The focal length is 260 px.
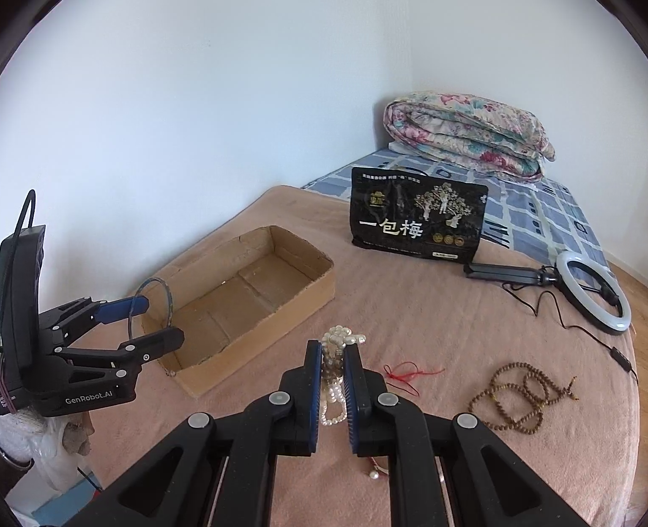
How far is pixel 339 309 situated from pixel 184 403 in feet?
0.825

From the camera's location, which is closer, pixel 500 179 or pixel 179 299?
pixel 179 299

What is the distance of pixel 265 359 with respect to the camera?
307mm

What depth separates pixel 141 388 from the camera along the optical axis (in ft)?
0.878

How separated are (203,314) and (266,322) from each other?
14.3 cm

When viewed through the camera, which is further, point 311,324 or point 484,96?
point 484,96

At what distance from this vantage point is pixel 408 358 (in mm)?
296

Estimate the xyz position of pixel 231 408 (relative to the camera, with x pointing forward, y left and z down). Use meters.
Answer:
(0.255, 0.109, 0.166)

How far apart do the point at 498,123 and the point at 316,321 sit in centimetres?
98.0

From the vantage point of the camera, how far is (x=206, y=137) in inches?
18.55

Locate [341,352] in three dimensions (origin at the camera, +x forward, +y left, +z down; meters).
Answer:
(0.114, -0.008, 0.041)

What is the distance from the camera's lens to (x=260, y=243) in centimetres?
44.7

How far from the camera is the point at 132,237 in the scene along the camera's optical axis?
1.331 ft

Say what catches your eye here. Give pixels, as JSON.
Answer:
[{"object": "pearl necklace", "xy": [336, 346]}]

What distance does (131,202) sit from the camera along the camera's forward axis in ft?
1.259

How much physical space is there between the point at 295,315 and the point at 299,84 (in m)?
0.648

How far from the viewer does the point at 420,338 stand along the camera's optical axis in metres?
0.318
